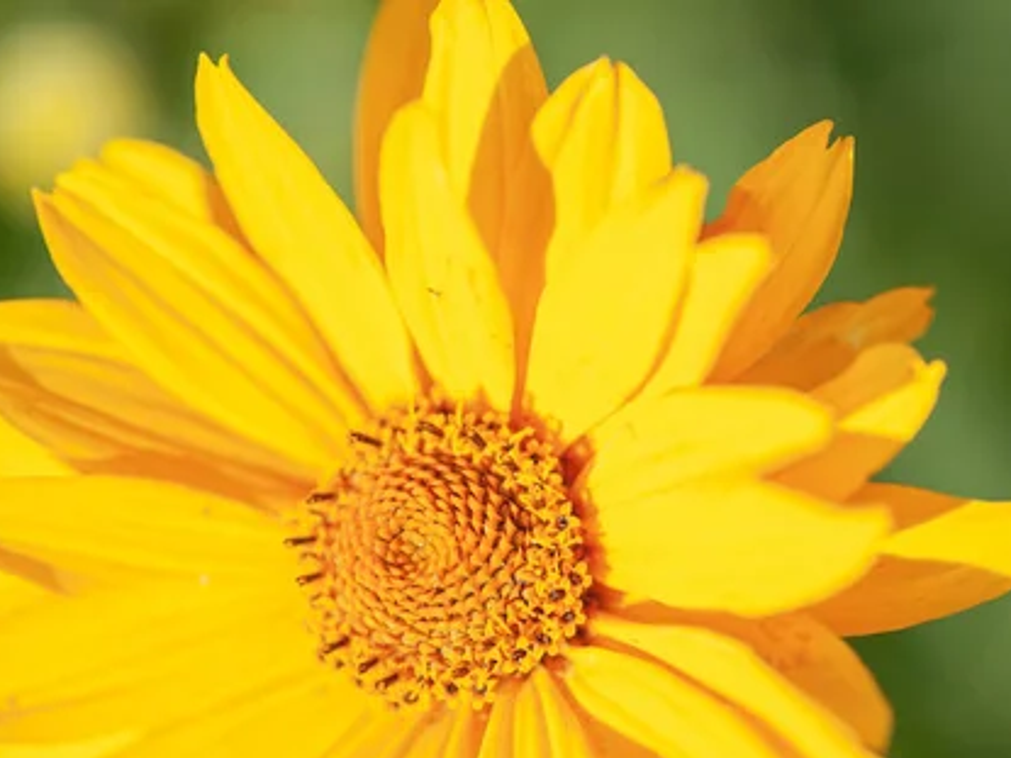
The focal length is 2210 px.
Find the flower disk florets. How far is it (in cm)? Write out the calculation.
Location: (444, 559)
Endpoints: (393, 703), (495, 413)
Apparent size = √((495 - 393)² + (703 - 413)²) = 307 px
Actual size ≈ 1.7 cm
Depth = focal length × actual size / apparent size = 2210 × 1.7 / 307 = 12.2 cm
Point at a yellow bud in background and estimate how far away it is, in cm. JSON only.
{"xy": [47, 106], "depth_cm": 18.4}
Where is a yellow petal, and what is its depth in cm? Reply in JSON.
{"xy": [105, 661], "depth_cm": 12.5}
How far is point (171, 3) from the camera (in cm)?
19.6
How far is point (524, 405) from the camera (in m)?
0.125
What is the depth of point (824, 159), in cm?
11.7
